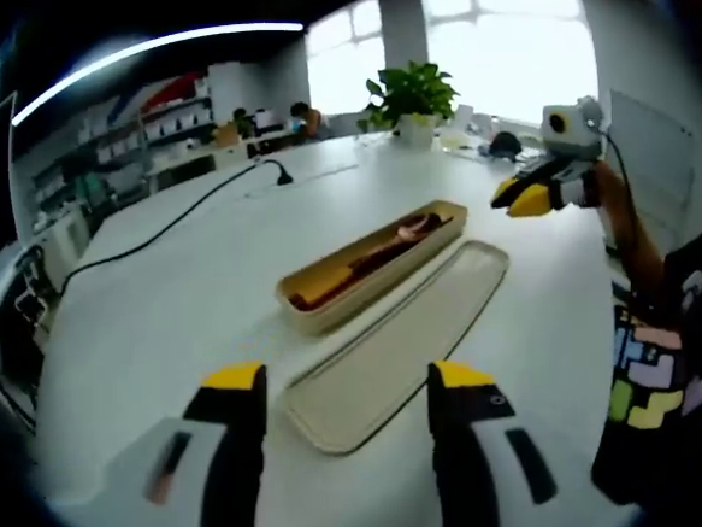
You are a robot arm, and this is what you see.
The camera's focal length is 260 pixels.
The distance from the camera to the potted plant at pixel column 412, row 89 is 0.763 metres.
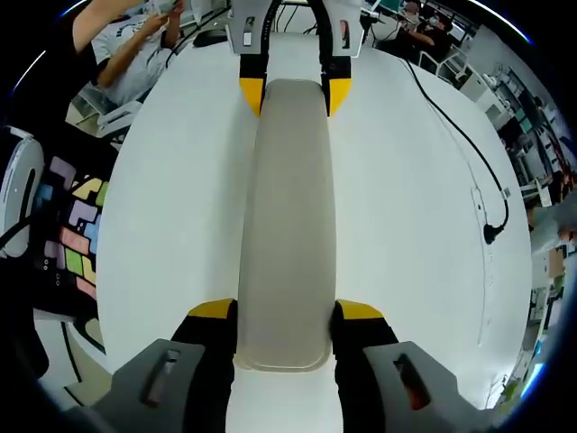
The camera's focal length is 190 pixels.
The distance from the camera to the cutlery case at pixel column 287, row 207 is 0.106 metres.
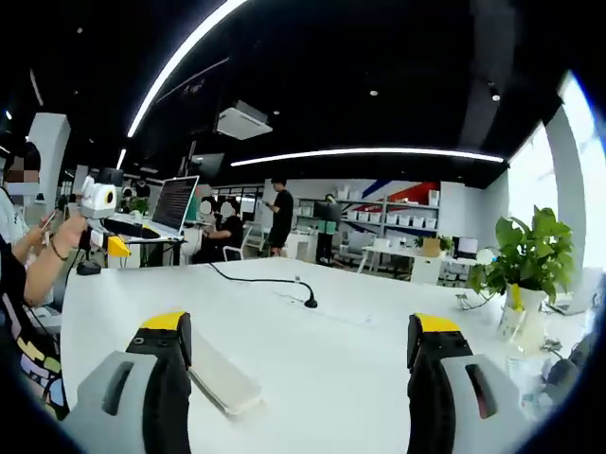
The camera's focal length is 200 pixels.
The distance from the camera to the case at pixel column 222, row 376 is 0.204 metres.
